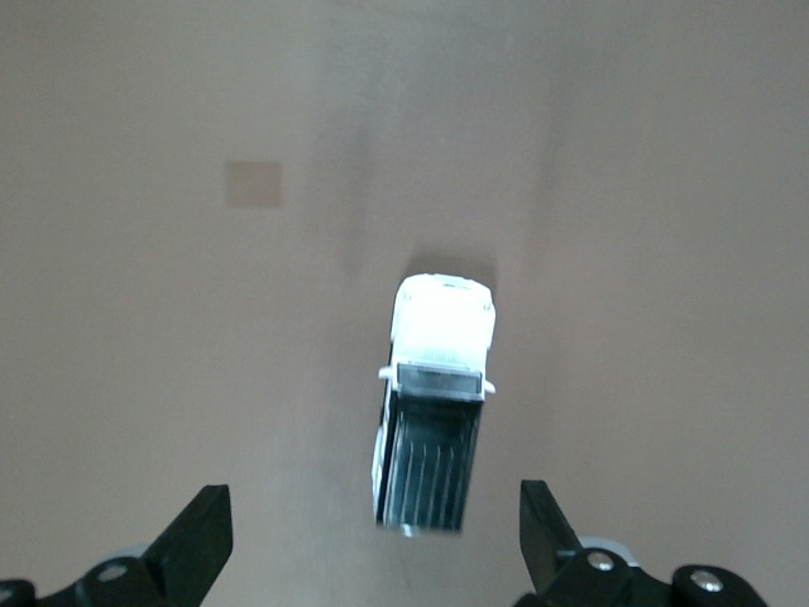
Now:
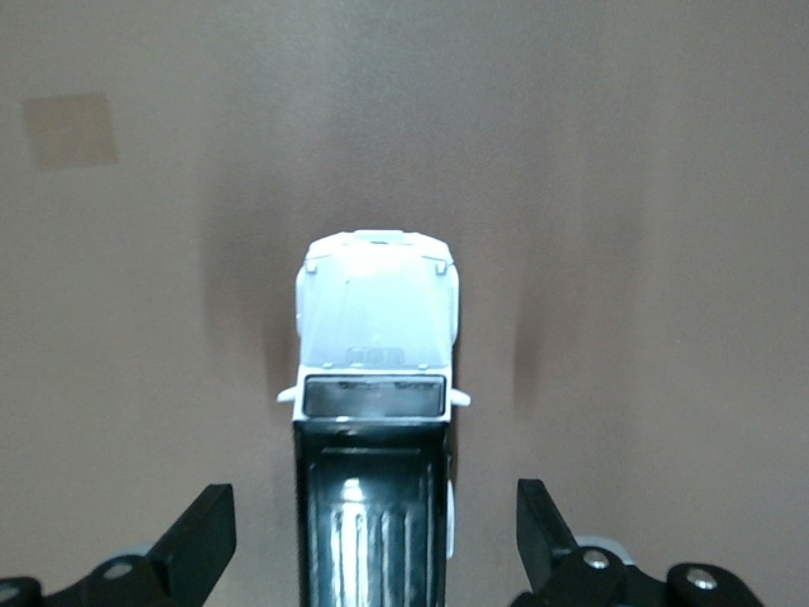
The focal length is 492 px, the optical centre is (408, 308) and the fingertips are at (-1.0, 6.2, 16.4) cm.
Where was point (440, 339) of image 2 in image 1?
[481, 349]
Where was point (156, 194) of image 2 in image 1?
[304, 232]
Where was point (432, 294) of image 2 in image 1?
[479, 320]
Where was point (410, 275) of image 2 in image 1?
[466, 307]
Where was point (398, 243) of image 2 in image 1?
[461, 286]
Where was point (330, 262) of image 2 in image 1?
[421, 296]
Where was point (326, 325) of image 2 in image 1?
[413, 332]
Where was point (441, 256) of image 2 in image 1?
[487, 297]
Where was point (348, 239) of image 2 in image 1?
[429, 279]
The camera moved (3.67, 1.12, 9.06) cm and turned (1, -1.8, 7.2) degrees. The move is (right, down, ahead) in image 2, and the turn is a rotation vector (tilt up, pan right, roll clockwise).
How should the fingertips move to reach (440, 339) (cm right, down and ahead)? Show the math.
In image 1: (481, 349)
Lens distortion: small
Without the rotation = (481, 349) rotated by (-1, 1.8, -7.2) degrees = (502, 347)
Parallax in x = 502 - 440 = 62 px
Pixels from centre = 502 - 408 = 94 px
Depth = (focal length * move right - pixels from centre * move ahead) / parallax = (492 * 3.67 - 94 * 9.06) / 62 = (1805.64 - 851.64) / 62 = 954 / 62 = 15.4 cm
Right of the camera = (x - centre x) * depth / focal length = (440 - 408) * 15.4 / 492 = 1.0 cm
Down from the camera = (y - centre y) * depth / focal length = (339 - 308) * 15.4 / 492 = 1.0 cm
Offset = (right, down, depth) - fingertips = (1.0, 1.0, 15.4) - (-1.0, 6.2, 16.4) = (2.0, -5.2, -1.0) cm
Between the fingers? no
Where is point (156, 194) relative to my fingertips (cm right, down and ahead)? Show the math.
In image 1: (304, 232)
Lens distortion: small
Without the rotation = (304, 232) rotated by (-1, 1.8, -7.2) degrees = (312, 254)
Parallax in x = 312 - 156 = 156 px
Pixels from centre = 312 - 408 = -96 px
Depth = (focal length * move right - pixels from centre * move ahead) / parallax = (492 * 3.67 - (-96) * 9.06) / 156 = (1805.64 - (-869.76)) / 156 = 2675.4 / 156 = 17.2 cm
Right of the camera = (x - centre x) * depth / focal length = (156 - 408) * 17.2 / 492 = -8.8 cm
Down from the camera = (y - centre y) * depth / focal length = (194 - 308) * 17.2 / 492 = -4.0 cm
Offset = (right, down, depth) - fingertips = (-8.8, -4.0, 17.2) - (-1.0, 6.2, 16.4) = (-7.8, -10.2, 0.8) cm
Between the fingers? no
